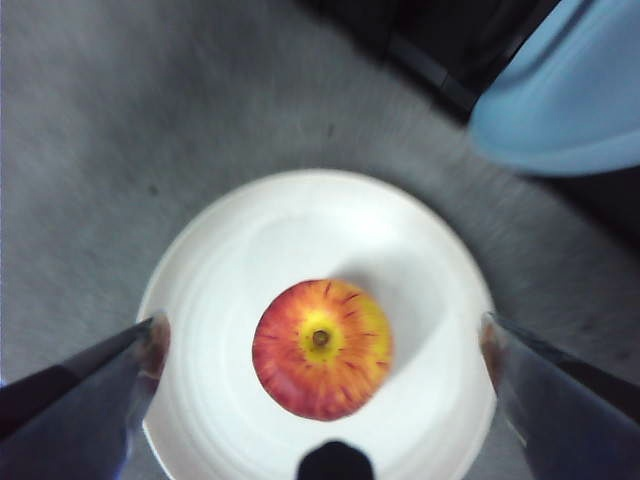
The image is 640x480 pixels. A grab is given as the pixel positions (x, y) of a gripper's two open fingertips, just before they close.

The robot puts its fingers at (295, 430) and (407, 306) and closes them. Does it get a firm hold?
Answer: Yes

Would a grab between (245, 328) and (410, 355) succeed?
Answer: Yes

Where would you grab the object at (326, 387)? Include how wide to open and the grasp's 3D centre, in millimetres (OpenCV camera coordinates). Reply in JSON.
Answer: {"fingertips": [[277, 276], [379, 416]], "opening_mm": 87, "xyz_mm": [-1, 54, 231]}

